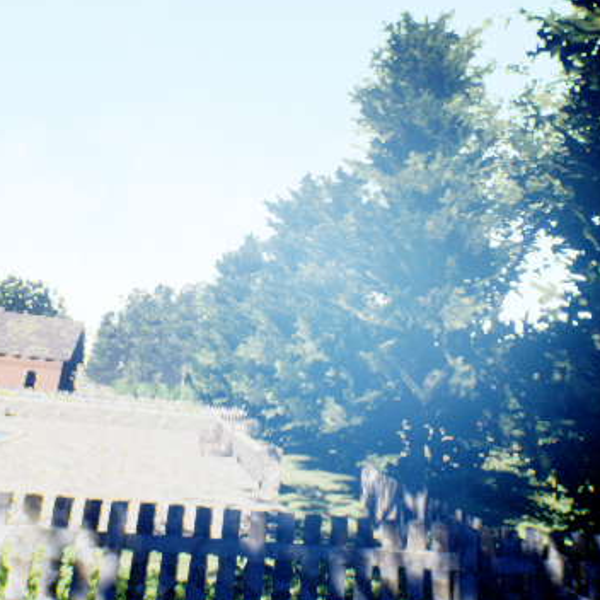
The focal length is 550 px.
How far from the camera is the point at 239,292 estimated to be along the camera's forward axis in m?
35.8

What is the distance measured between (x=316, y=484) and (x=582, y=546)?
1167 cm

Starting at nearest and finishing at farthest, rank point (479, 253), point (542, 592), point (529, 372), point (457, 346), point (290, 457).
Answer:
point (542, 592)
point (529, 372)
point (457, 346)
point (479, 253)
point (290, 457)

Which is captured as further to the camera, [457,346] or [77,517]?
[457,346]

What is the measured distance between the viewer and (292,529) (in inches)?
172

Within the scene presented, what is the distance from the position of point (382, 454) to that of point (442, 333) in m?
3.29

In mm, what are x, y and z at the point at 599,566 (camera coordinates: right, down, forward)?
(2376, 2084, 4887)

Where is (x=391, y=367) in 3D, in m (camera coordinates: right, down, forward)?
(2.21, 1.56, 13.96)

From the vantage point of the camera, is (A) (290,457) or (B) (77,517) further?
(A) (290,457)

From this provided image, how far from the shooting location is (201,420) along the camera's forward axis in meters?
28.1

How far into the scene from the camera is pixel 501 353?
30.9ft

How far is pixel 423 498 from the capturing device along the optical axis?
8.18 m

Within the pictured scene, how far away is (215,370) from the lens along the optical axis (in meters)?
34.8

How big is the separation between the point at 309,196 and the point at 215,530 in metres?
17.6

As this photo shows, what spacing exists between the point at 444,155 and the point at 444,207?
6.60 ft

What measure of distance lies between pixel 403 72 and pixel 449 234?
5.04 meters

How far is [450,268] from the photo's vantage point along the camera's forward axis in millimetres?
14377

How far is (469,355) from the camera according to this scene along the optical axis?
1310 cm

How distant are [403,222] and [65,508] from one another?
1098 cm

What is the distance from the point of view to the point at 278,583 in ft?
14.1

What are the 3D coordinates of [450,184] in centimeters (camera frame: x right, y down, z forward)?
(390, -305, 1418)

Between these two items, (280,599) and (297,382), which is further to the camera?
(297,382)

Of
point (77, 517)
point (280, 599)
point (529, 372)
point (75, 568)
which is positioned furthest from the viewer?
point (77, 517)
